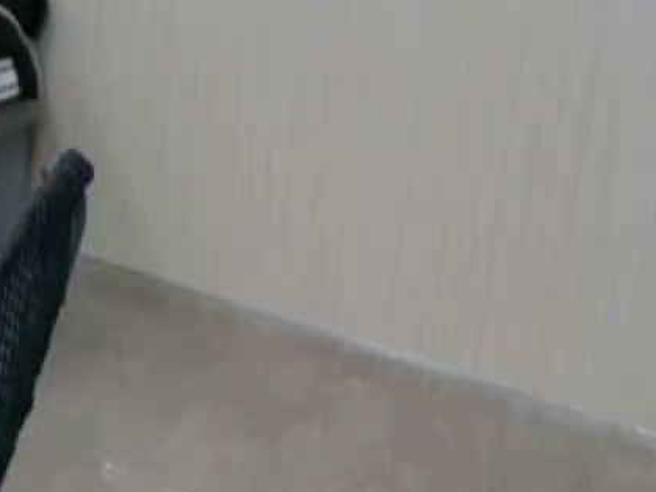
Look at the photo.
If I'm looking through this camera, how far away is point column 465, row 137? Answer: 43.5in
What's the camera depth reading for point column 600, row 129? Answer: 41.4in
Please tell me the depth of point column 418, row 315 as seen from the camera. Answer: 46.5in
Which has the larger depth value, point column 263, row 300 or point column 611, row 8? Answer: point column 263, row 300
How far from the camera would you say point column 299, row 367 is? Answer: 45.1in
